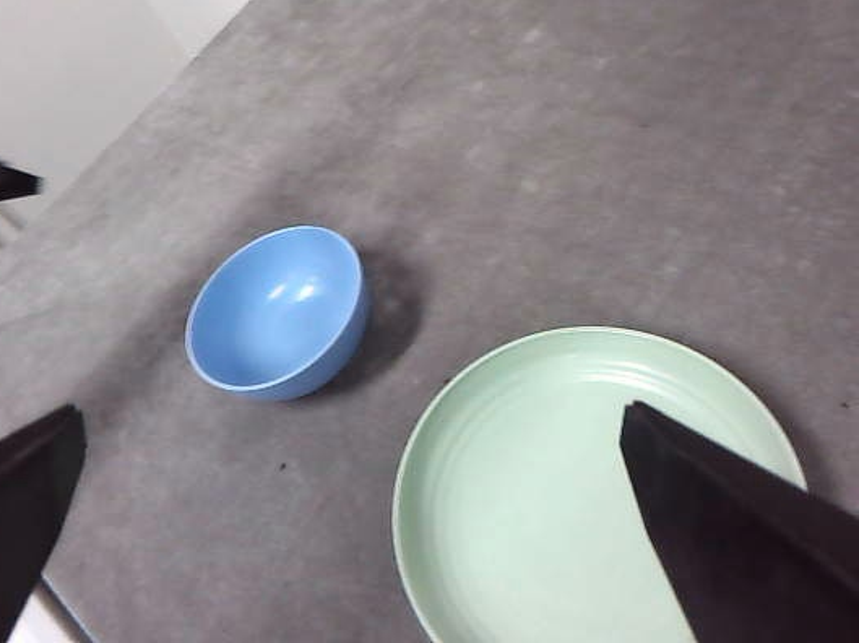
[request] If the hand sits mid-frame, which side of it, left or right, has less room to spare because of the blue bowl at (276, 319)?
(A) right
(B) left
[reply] (B) left
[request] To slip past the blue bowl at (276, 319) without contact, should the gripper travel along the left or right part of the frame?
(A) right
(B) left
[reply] (A) right
